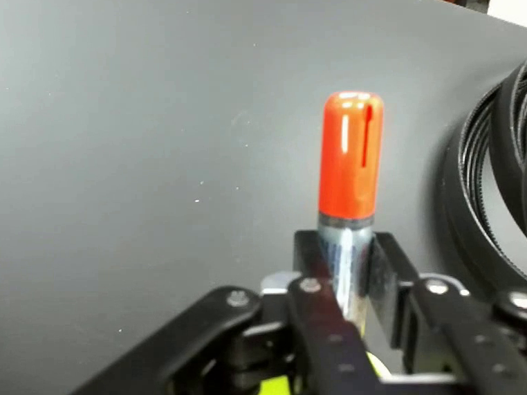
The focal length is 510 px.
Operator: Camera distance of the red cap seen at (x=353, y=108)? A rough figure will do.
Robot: Close to 15 cm.
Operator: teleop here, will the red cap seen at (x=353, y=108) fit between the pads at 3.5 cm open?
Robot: Yes
